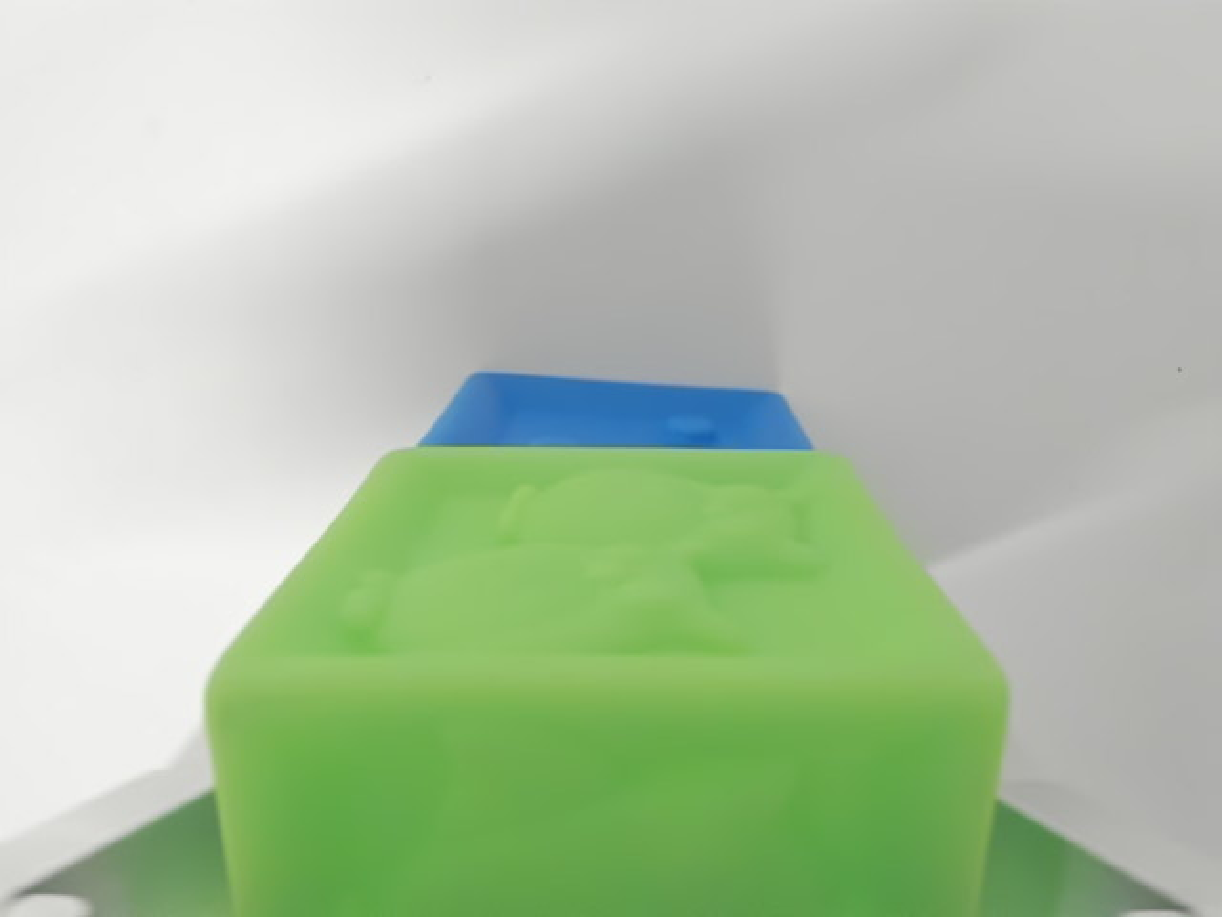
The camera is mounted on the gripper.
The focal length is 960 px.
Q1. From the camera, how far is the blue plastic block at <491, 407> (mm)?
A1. ~149 millimetres

